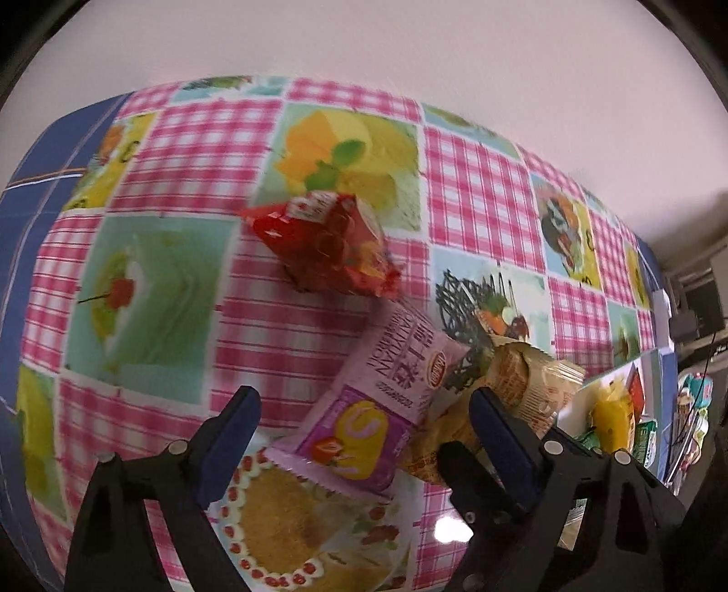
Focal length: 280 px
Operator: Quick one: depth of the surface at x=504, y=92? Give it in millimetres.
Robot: The surface at x=504, y=92 sits about 194 mm away.
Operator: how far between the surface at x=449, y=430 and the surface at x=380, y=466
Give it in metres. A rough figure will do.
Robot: That's roughly 0.04 m.
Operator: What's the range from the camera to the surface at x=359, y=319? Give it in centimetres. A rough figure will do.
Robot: The surface at x=359, y=319 sits about 16 cm away.
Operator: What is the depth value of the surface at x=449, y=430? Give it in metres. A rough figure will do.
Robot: Around 0.12 m.
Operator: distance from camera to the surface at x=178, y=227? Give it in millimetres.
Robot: Estimated at 149 mm.
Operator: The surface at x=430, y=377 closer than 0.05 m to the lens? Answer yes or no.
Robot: No.
